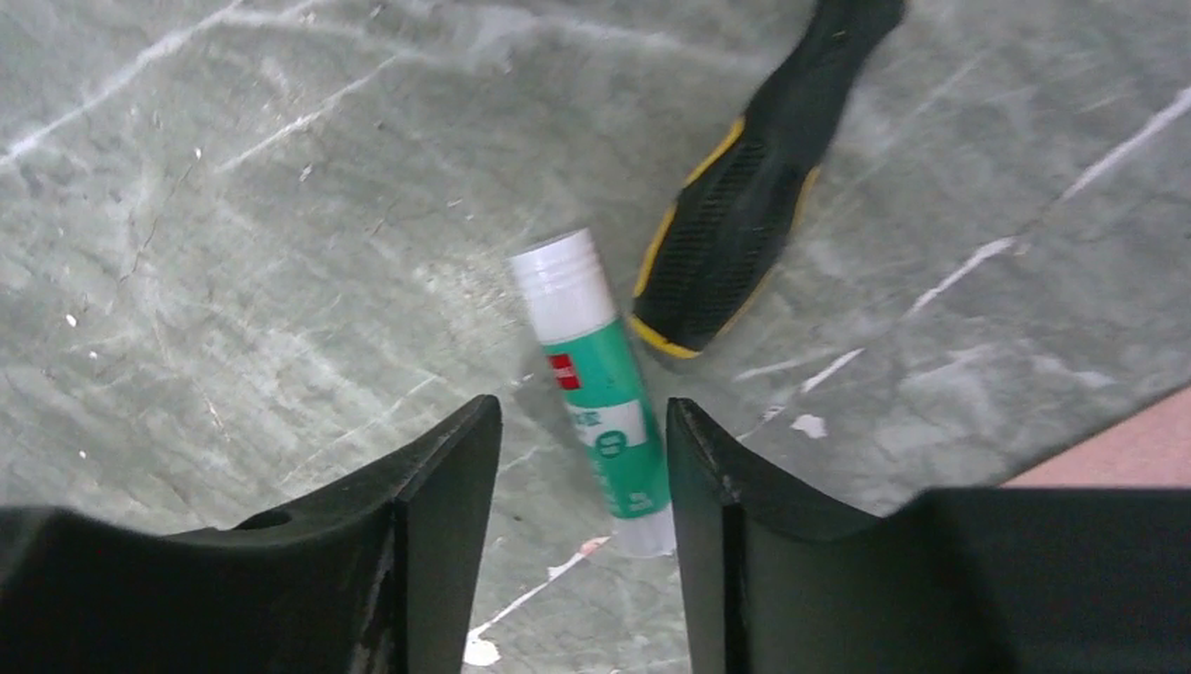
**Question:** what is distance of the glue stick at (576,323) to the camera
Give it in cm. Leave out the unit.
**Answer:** 13.6

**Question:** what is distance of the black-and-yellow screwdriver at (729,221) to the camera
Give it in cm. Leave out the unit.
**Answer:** 12.0

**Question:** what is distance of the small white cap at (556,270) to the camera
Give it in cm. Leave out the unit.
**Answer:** 13.3

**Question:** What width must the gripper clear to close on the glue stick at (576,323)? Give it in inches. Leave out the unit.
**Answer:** 0.7

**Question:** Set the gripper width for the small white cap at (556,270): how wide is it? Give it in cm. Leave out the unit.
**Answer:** 1.9

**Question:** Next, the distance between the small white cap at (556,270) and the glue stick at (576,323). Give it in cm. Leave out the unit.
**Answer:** 1.3

